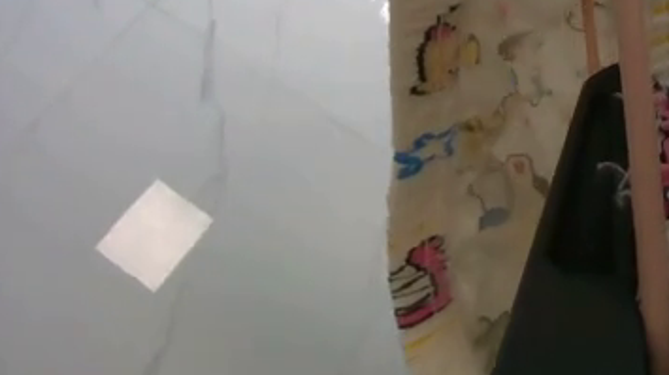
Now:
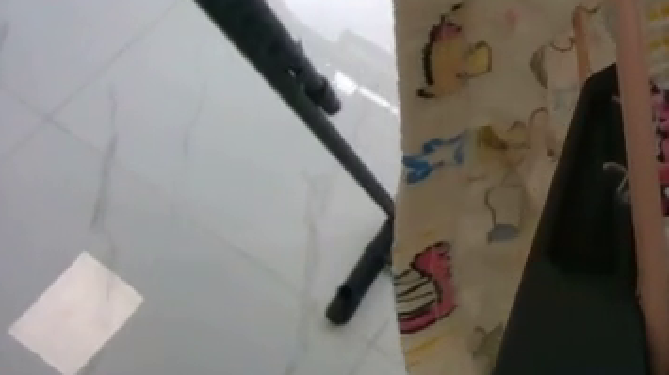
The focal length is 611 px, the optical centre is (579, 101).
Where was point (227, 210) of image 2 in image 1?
[321, 85]
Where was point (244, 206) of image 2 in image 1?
[336, 82]
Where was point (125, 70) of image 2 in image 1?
out of view
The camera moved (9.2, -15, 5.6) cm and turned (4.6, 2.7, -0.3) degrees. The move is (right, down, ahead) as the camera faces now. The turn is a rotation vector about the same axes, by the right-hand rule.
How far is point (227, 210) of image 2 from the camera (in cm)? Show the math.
In image 1: (321, 85)
Lens distortion: small
Corrected for the turn = (321, 85) rotated by (-4.6, -2.7, 0.3) degrees = (286, 133)
Shift in y = 133 - 210 = -77 px
Pixels from centre = 133 - 101 = 32 px
Depth = (focal length * move down - pixels from centre * move ahead) / shift = (611 * (-15) - 32 * 5.6) / (-77) = (-9165 - 179.2) / (-77) = -9344.2 / (-77) = 121.4 cm
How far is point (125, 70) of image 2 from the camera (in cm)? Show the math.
In image 1: out of view, so can't triangulate
Depth by eye ~ 130.1 cm
